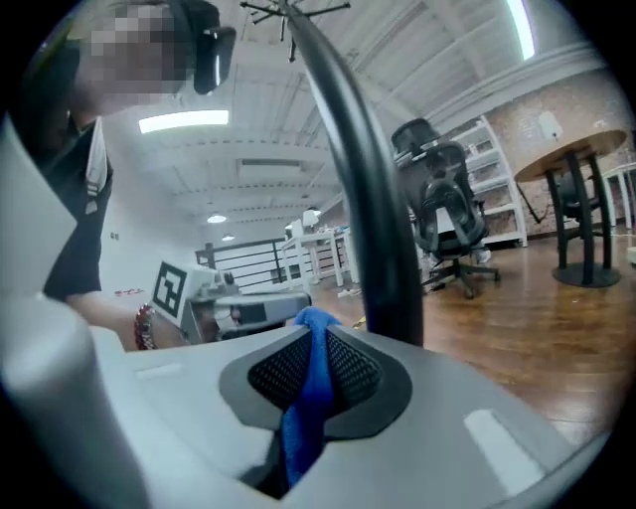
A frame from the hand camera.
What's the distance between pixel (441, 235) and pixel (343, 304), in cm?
About 96.1 cm.
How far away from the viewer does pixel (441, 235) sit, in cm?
About 85.3 cm.
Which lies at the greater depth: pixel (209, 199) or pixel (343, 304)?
Pixel (209, 199).
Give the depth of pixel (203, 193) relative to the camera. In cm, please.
About 360.8 cm.
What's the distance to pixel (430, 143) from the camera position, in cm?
About 66.0 cm.
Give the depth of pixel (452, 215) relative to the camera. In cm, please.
About 79.4 cm.
